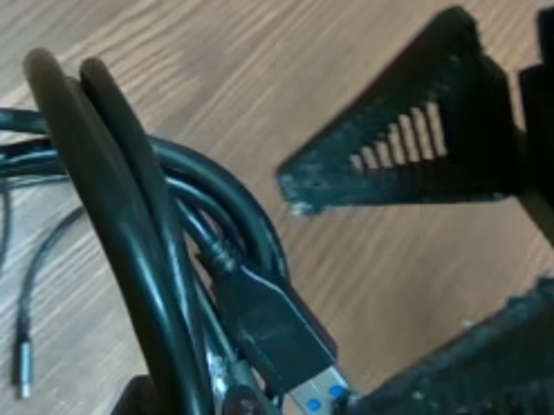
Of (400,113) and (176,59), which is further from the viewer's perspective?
(176,59)

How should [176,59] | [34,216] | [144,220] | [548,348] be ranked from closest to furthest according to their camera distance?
[144,220] → [548,348] → [34,216] → [176,59]

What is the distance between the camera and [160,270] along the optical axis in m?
0.088

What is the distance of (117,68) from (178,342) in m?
0.384

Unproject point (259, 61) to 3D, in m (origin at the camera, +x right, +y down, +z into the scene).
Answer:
(-0.013, -0.100, 0.496)

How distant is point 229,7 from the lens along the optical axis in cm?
49.3

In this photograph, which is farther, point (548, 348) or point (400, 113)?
point (400, 113)

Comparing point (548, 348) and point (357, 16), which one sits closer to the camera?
point (548, 348)

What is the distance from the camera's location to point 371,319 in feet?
1.624

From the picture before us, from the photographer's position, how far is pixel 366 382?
48.3 cm

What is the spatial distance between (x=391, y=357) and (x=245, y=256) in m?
0.359

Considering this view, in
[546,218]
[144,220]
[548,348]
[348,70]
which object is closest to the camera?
[144,220]

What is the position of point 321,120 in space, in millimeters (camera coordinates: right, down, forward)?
(30, -61, 510)

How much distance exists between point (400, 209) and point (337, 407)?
0.371 metres

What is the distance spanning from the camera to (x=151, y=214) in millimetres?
92

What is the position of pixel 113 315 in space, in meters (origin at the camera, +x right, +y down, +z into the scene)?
(-0.094, 0.061, 0.415)

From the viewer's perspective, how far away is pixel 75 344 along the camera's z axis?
15.80 inches

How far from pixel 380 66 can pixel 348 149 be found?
0.324 metres

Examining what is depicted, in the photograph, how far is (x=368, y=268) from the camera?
19.77 inches

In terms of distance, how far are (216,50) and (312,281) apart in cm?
16.5

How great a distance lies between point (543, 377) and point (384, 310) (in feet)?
1.173

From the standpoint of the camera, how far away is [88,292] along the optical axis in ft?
1.346

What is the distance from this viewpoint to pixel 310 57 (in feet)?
1.693
